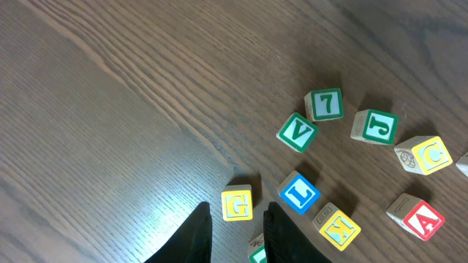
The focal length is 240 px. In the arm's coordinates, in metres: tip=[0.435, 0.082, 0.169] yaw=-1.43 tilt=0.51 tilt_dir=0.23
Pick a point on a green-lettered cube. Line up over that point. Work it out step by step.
Green-lettered cube: pixel (296, 134)
Where the gripper would land: (241, 169)
Gap right in the picture ≈ 0.055 m
Gap up in the picture ≈ 0.040 m
Picture right, in the arm's axes = (cos(yaw), sin(yaw)) = (cos(-1.43), sin(-1.43)) = (0.140, -0.990)
Picture up, in the arm's axes = (-sin(yaw), cos(yaw)) = (0.990, 0.140)
Move = gap right × picture right + gap up × picture up = 0.055 × (0.140, -0.990) + 0.040 × (0.990, 0.140) = (0.047, -0.049) m
Target = tip + move = (0.435, 0.082) + (0.047, -0.049) = (0.482, 0.033) m
Length of the move = √(0.047² + (-0.049)²) = 0.068 m
Lined up before moving (within 0.02 m)? 0.068 ≥ 0.02, so no
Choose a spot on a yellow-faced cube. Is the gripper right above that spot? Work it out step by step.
Yellow-faced cube: pixel (236, 194)
Where the gripper would land: (241, 169)
Gap right in the picture ≈ -0.004 m
Gap up in the picture ≈ -0.022 m
Picture right, in the arm's axes = (cos(yaw), sin(yaw)) = (cos(-1.43), sin(-1.43)) = (0.140, -0.990)
Picture up, in the arm's axes = (-sin(yaw), cos(yaw)) = (0.990, 0.140)
Move = gap right × picture right + gap up × picture up = -0.004 × (0.140, -0.990) + (-0.022) × (0.990, 0.140) = (-0.022, 0.001) m
Target = tip + move = (0.435, 0.082) + (-0.022, 0.001) = (0.413, 0.083) m
Length of the move = √((-0.022)² + 0.001²) = 0.022 m
Lined up (within 0.02 m)? 0.022 ≥ 0.02, so no
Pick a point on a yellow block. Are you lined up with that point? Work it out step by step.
Yellow block: pixel (340, 230)
Where the gripper would land: (241, 169)
Gap right in the picture ≈ 0.098 m
Gap up in the picture ≈ -0.054 m
Picture right, in the arm's axes = (cos(yaw), sin(yaw)) = (cos(-1.43), sin(-1.43)) = (0.140, -0.990)
Picture up, in the arm's axes = (-sin(yaw), cos(yaw)) = (0.990, 0.140)
Move = gap right × picture right + gap up × picture up = 0.098 × (0.140, -0.990) + (-0.054) × (0.990, 0.140) = (-0.040, -0.105) m
Target = tip + move = (0.435, 0.082) + (-0.040, -0.105) = (0.395, -0.023) m
Length of the move = √((-0.040)² + (-0.105)²) = 0.112 m
Lined up (within 0.02 m)? 0.112 ≥ 0.02, so no
